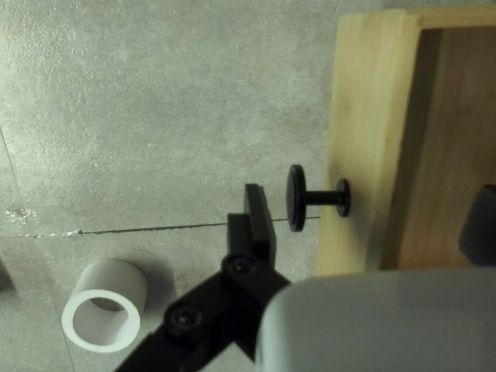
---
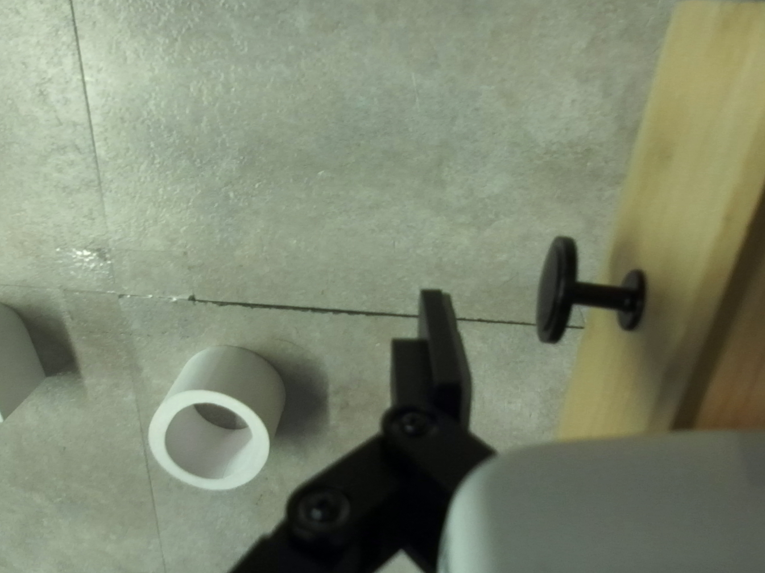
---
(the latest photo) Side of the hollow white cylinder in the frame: left.
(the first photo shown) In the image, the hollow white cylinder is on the left.
